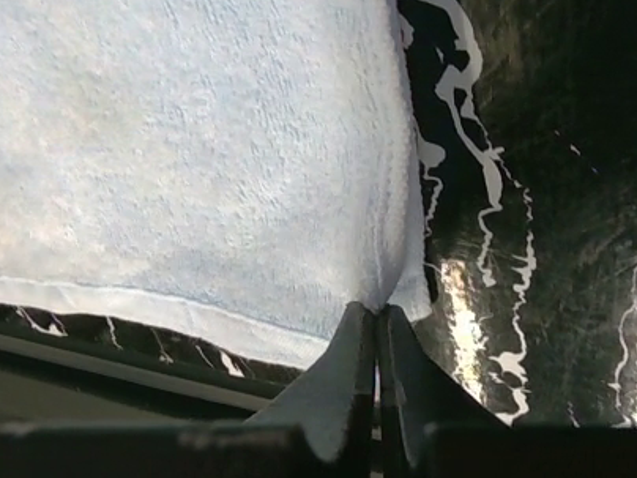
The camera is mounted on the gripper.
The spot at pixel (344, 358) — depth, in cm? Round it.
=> 11 centimeters
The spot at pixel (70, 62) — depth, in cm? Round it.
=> 17 centimeters
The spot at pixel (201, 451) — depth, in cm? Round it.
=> 3 centimeters
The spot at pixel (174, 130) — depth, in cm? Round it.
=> 17 centimeters
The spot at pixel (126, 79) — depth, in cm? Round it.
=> 17 centimeters
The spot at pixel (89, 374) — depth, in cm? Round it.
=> 31 centimeters
